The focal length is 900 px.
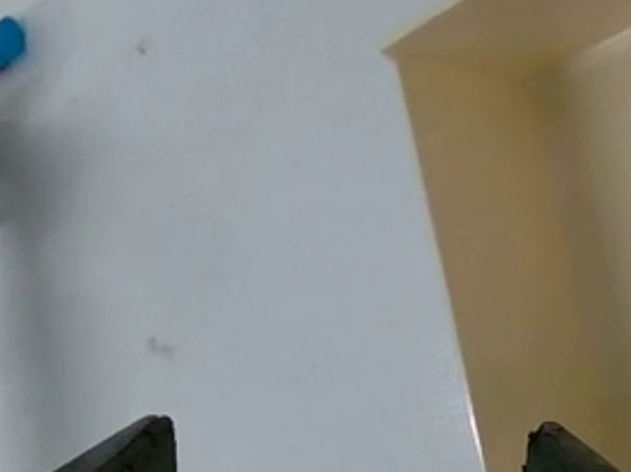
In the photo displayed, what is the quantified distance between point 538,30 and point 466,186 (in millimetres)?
55

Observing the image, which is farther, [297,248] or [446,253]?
[297,248]

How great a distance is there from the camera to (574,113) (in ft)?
1.031

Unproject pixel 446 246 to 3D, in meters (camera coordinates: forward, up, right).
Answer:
(0.273, -0.003, 0.040)

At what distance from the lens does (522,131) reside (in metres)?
0.315

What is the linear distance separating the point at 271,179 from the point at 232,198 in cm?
3.1

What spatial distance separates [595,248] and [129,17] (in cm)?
32.6

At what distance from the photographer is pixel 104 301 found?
55.5 cm

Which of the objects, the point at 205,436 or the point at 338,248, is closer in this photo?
the point at 338,248

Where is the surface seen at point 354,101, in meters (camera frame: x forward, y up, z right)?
(0.399, 0.058, 0.018)

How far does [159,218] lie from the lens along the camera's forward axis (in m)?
0.509

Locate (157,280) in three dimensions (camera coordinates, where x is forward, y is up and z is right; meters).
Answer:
(0.511, -0.026, -0.088)

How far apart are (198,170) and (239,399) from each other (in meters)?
0.122

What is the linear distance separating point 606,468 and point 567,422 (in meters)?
0.177

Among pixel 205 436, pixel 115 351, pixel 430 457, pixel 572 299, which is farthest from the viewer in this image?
pixel 115 351

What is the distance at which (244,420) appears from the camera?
45.5 cm

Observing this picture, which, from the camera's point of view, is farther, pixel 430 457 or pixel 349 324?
pixel 349 324

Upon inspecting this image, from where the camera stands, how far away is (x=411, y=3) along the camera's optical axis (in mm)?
375

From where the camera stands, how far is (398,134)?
380 millimetres

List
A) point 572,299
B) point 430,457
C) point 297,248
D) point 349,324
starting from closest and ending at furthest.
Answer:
point 572,299
point 430,457
point 349,324
point 297,248

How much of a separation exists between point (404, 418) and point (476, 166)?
130mm

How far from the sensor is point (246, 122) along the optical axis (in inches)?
17.82

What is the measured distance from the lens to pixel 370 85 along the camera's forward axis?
0.392m
